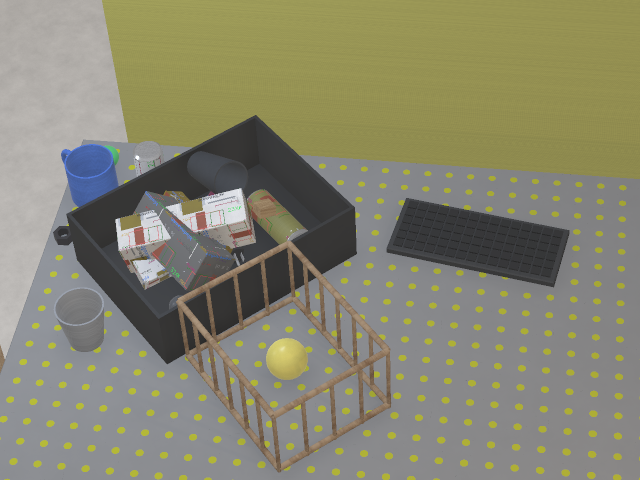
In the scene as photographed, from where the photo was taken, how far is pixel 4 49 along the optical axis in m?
4.548

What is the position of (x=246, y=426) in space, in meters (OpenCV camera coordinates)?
(-0.118, 0.299, 2.487)

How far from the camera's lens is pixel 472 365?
257.4cm

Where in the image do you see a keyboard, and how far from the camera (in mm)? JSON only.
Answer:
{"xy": [479, 242], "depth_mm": 2737}

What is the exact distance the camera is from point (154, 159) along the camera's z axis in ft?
9.026

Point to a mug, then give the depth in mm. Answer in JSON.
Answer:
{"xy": [89, 172], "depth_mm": 2901}

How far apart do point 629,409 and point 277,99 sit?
3.531 ft

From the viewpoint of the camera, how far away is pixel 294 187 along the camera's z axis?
2829 mm

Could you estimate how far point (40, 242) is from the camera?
401.8 centimetres

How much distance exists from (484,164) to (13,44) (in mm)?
1852

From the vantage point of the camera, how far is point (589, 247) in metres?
2.740

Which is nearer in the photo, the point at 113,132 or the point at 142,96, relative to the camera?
the point at 142,96

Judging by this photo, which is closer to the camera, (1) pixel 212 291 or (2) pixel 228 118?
(1) pixel 212 291

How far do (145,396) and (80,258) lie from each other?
323 millimetres

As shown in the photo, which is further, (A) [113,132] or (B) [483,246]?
(A) [113,132]

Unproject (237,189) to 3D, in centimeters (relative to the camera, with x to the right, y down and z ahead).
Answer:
(-14.1, -8.6, 264.3)

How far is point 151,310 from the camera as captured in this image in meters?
2.528

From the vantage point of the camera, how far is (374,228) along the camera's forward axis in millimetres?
2793

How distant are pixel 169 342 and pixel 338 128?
83.4cm
